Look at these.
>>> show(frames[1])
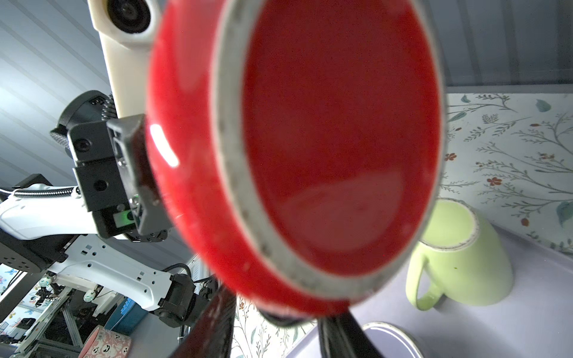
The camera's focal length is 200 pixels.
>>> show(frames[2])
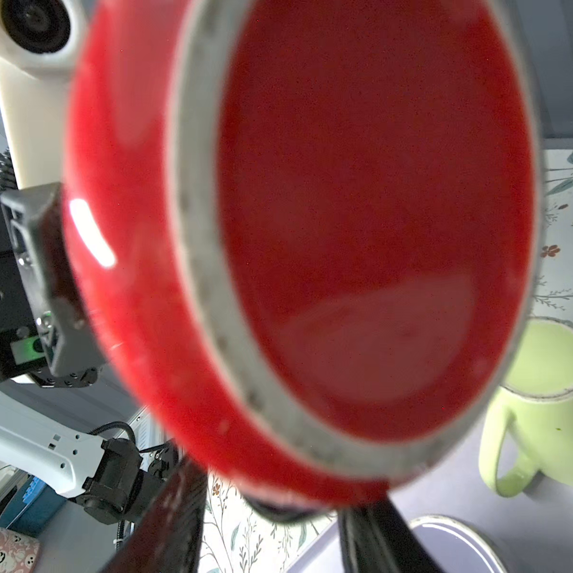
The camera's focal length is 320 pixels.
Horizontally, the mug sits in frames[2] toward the right.
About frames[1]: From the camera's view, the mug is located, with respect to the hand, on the right.
